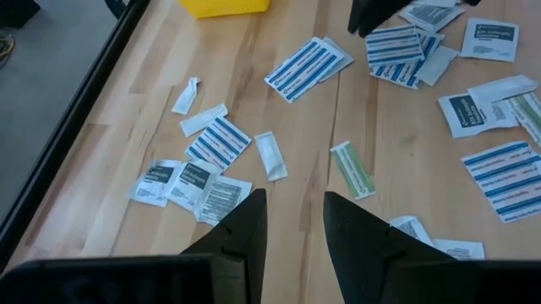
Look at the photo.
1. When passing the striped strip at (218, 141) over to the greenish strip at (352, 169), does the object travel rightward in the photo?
yes
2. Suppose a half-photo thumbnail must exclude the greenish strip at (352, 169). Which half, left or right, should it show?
left
